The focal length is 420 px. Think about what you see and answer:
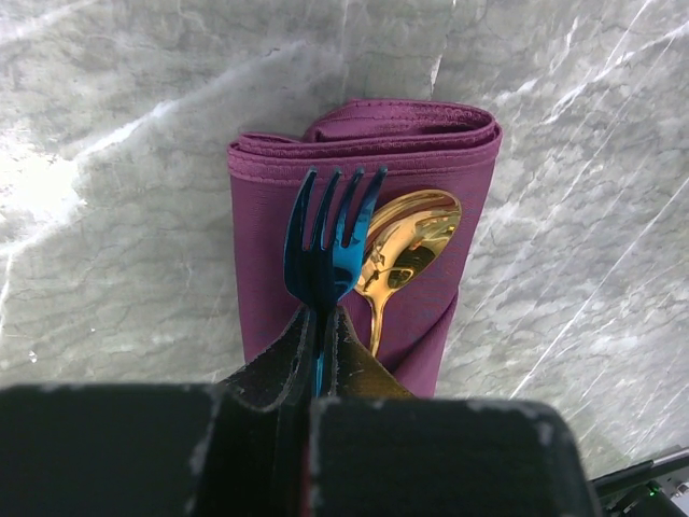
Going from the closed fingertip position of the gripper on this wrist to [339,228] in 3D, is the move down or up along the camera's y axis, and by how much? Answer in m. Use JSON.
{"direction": "up", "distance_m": 0.027}

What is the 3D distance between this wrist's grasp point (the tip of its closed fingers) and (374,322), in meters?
0.020

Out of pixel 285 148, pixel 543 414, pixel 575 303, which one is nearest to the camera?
pixel 543 414

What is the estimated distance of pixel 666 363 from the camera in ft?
1.072

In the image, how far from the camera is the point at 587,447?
34.8 centimetres

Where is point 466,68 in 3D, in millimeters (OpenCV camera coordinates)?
(43, -67, 145)

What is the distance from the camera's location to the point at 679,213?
0.770 feet

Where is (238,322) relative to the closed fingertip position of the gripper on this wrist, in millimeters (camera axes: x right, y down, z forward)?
(-34, 6, 12)

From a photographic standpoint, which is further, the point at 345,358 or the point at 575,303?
the point at 575,303

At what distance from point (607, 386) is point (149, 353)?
0.313 m

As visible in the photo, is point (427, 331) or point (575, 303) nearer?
point (427, 331)

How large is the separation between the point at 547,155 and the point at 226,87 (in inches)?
5.24

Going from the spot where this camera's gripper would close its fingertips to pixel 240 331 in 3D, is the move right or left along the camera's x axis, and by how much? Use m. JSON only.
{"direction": "left", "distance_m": 0.034}

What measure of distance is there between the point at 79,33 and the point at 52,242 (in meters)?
0.058

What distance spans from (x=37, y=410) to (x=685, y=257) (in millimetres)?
330

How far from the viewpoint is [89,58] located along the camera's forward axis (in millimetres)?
106

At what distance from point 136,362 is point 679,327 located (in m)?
0.357

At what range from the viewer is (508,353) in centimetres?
23.8

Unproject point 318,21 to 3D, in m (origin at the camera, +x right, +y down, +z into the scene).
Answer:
(-0.007, -0.069, 0.121)

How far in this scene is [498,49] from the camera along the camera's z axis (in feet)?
0.478

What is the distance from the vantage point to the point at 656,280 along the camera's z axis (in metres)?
0.260

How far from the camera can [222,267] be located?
14.7cm

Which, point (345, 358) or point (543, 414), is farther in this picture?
point (345, 358)

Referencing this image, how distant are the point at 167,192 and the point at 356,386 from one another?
0.287 feet

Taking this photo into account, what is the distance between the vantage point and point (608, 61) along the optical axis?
16.6 cm

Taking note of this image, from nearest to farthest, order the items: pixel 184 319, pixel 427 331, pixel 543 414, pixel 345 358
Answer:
pixel 543 414 → pixel 345 358 → pixel 184 319 → pixel 427 331

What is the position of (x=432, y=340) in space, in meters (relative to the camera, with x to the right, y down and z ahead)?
(0.037, 0.033, 0.174)
